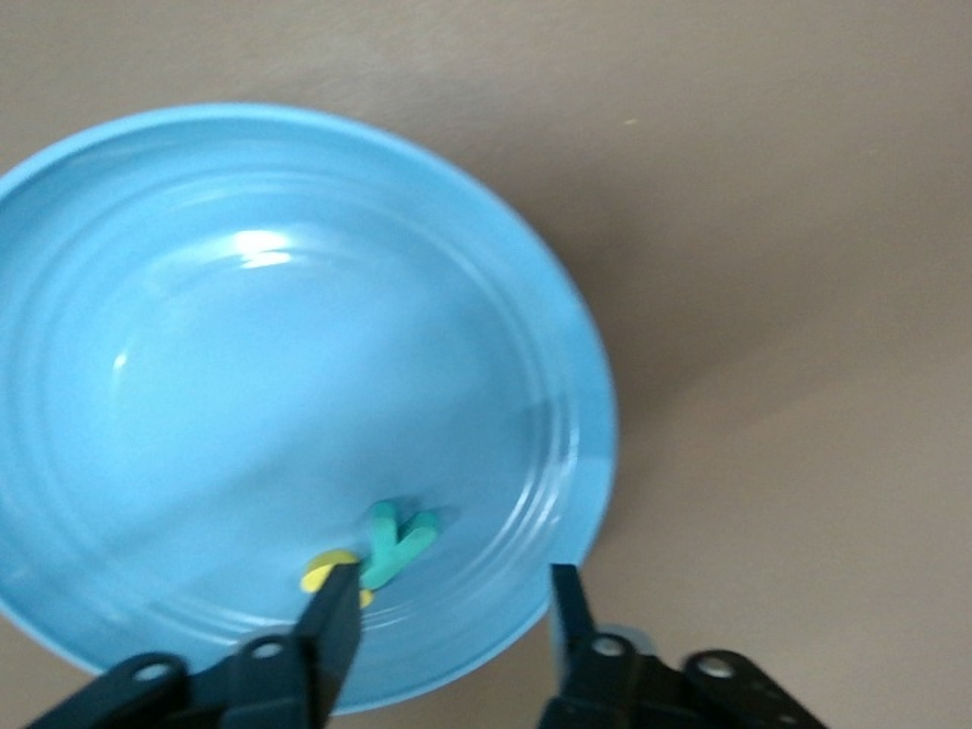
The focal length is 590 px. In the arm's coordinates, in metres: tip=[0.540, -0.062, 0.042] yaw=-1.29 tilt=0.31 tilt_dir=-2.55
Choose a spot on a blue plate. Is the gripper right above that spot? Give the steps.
Blue plate: pixel (278, 325)
Where the gripper would land: (448, 508)
Error right in the image ≈ -0.047 m
Error up in the image ≈ 0.067 m
Image right, in the arm's axes = (cos(yaw), sin(yaw)) = (cos(-1.29), sin(-1.29)) = (0.277, -0.961)
Image up, in the arm's axes = (-sin(yaw), cos(yaw)) = (0.961, 0.277)
Move = error right × image right + error up × image up = -0.047 × (0.277, -0.961) + 0.067 × (0.961, 0.277) = (0.051, 0.064) m
Target = tip + move = (0.540, -0.062) + (0.051, 0.064) = (0.591, 0.002) m
Length of the move = √(0.051² + 0.064²) = 0.082 m
Lined up (within 0.02 m)? 0.082 ≥ 0.02, so no
